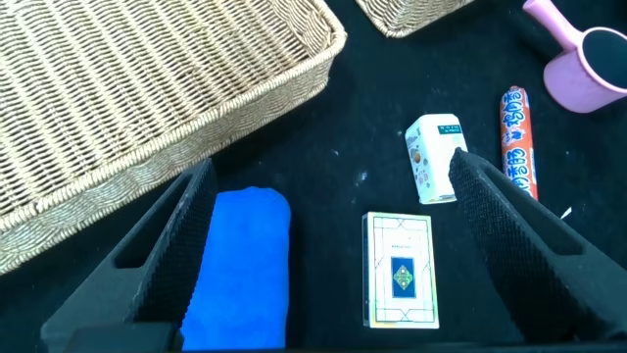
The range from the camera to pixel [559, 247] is 7.9 cm.
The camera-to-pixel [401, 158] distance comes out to 32.3 cm.
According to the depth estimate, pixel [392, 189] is 31.0 cm from the camera.
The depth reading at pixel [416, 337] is 26.9 cm.
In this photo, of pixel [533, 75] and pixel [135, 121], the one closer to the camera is pixel [135, 121].
